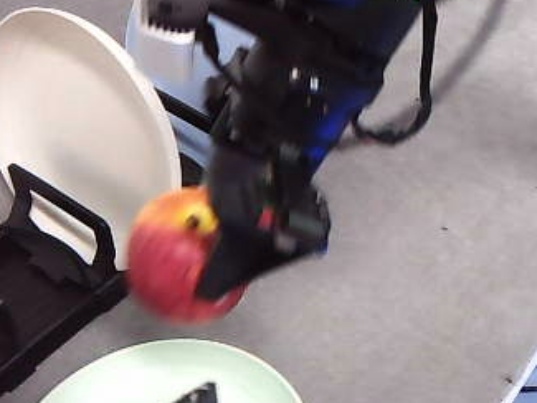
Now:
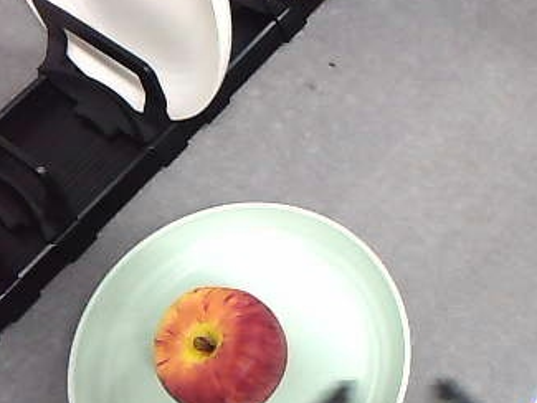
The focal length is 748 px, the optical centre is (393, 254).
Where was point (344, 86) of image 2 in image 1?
hidden
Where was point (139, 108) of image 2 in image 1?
[89, 260]
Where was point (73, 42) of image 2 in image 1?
[36, 204]
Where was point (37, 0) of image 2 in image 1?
[11, 167]
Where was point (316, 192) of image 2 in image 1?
[240, 336]
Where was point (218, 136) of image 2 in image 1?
hidden
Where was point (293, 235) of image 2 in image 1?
[217, 368]
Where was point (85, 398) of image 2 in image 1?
out of view
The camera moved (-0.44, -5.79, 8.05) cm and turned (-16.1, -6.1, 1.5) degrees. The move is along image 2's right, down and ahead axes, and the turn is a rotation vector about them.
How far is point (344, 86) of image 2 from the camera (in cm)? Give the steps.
Match in image 1: hidden, so can't triangulate
Depth ≈ 54.9 cm
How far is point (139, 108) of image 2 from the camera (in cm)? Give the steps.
Match in image 1: (89, 260)
Lens distortion: small
Corrected for the turn = (89, 260) rotated by (16.1, 6.1, -1.5) degrees = (167, 55)
Disparity in y = 55 - 108 = -53 px
Pixels from centre = 55 - 254 = -199 px
Depth = (focal length × move down - pixels from centre × move ahead) / disparity = (748 × (-5.79) - (-199) × 8.05) / (-53) = (-4330.92 - (-1601.95)) / (-53) = -2728.97 / (-53) = 51.5 cm
